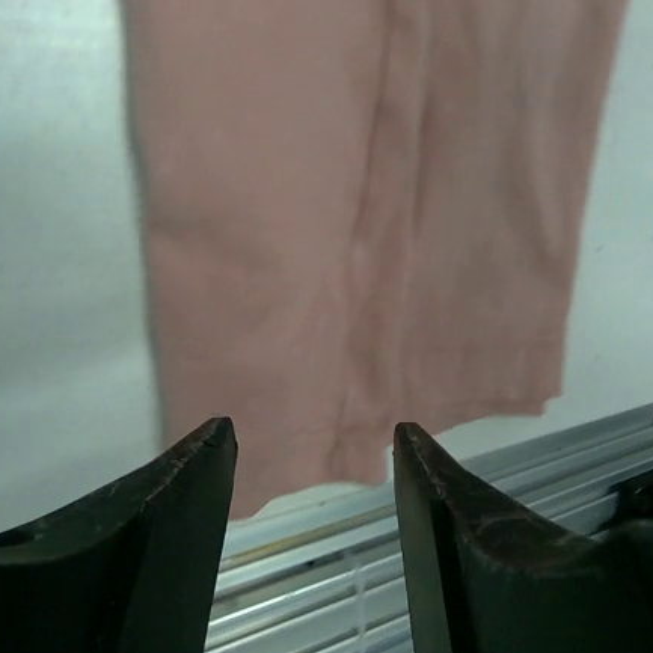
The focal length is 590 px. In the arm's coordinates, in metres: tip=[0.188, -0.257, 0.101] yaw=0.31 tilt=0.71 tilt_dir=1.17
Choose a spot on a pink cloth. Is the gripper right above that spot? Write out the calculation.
Pink cloth: pixel (368, 166)
Where the gripper would land: (207, 341)
Error right in the picture ~ 0.065 m
Error up in the picture ~ 0.060 m
Picture right, in the arm's axes = (cos(yaw), sin(yaw)) = (cos(0.31), sin(0.31)) = (0.952, 0.305)
Picture up, in the arm's axes = (-sin(yaw), cos(yaw)) = (-0.305, 0.952)
Move = error right * picture right + error up * picture up = 0.065 * (0.952, 0.305) + 0.060 * (-0.305, 0.952) = (0.044, 0.077) m
Goal = tip + move = (0.188, -0.257) + (0.044, 0.077) = (0.232, -0.180) m
Distance to move = sqrt(0.044**2 + 0.077**2) = 0.089 m
Lined up (within 0.02 m)? 0.089 >= 0.02, so no
